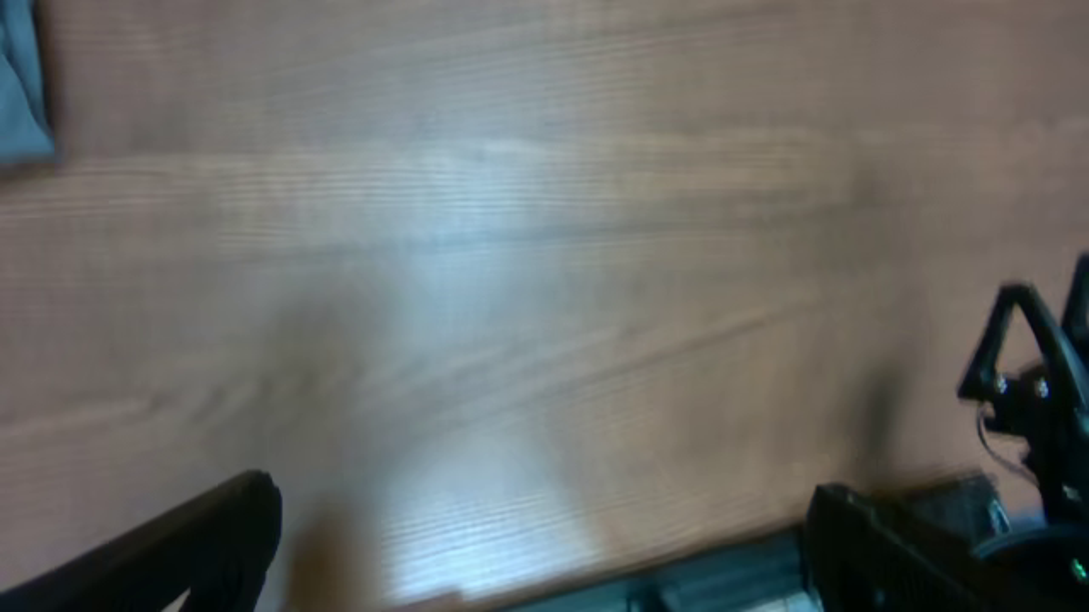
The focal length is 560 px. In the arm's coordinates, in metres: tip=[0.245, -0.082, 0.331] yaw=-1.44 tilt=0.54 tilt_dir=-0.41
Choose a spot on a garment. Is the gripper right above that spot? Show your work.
Garment: at (31, 126)
Spot straight below the gripper: (413, 349)
Error right in the picture: about -0.212 m
Error up in the picture: about 0.131 m
Picture right, in the arm's axes = (cos(yaw), sin(yaw)) = (cos(-1.44), sin(-1.44)) = (0.130, -0.991)
Picture up, in the arm's axes = (-sin(yaw), cos(yaw)) = (0.991, 0.130)
Move = error right * picture right + error up * picture up = -0.212 * (0.130, -0.991) + 0.131 * (0.991, 0.130) = (0.102, 0.227) m
Target = tip + move = (0.245, -0.082) + (0.102, 0.227) = (0.347, 0.145) m
Distance to move = sqrt(0.102^2 + 0.227^2) = 0.249 m
Lined up (within 0.02 m)? 0.249 >= 0.02, so no
